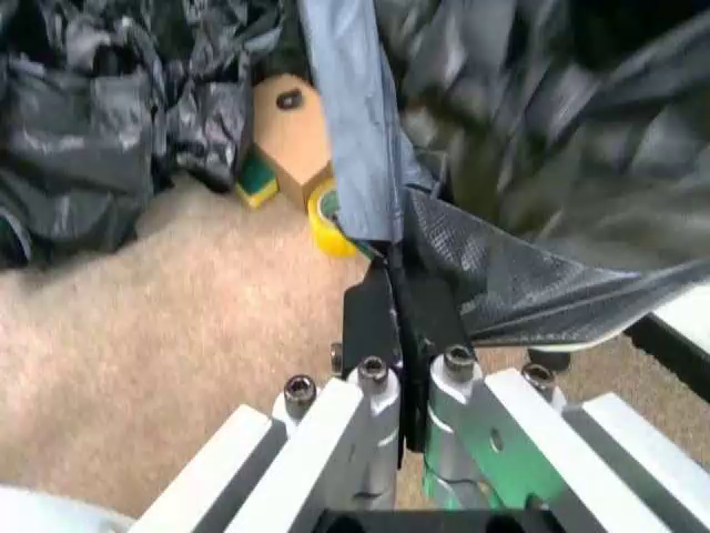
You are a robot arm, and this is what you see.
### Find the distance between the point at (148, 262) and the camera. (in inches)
Approximately 26.0 in

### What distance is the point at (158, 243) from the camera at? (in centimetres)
Approximately 68.0 cm

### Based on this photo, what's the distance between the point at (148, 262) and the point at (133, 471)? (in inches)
Approximately 11.3 in

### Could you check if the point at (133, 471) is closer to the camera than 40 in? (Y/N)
Y

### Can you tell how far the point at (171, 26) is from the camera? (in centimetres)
Approximately 85.1 cm

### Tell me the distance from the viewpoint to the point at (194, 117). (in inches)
Approximately 28.5 in

